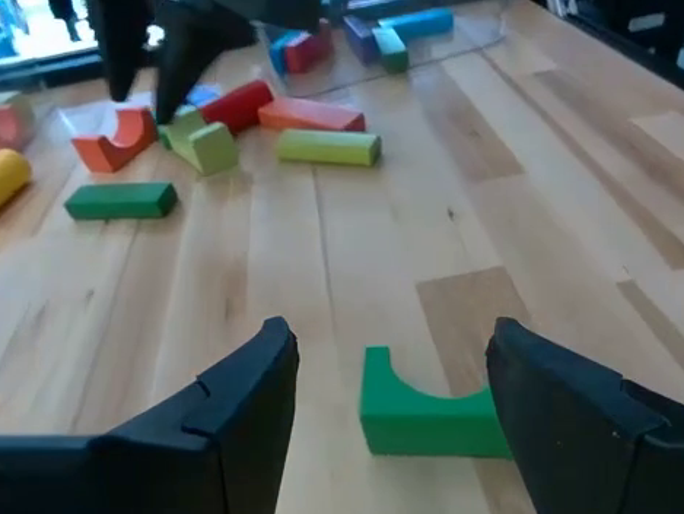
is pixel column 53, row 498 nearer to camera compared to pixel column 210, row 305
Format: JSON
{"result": true}
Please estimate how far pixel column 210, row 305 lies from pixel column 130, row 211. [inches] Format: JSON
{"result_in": 4.6}
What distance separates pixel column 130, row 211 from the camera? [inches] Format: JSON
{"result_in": 12.6}
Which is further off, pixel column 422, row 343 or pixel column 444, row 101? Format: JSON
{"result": "pixel column 444, row 101"}
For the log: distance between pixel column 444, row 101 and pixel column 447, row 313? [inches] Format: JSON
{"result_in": 8.8}
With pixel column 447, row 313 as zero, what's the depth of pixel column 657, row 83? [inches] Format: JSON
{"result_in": 5.0}
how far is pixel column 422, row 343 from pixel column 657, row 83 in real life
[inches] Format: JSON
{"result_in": 11.6}
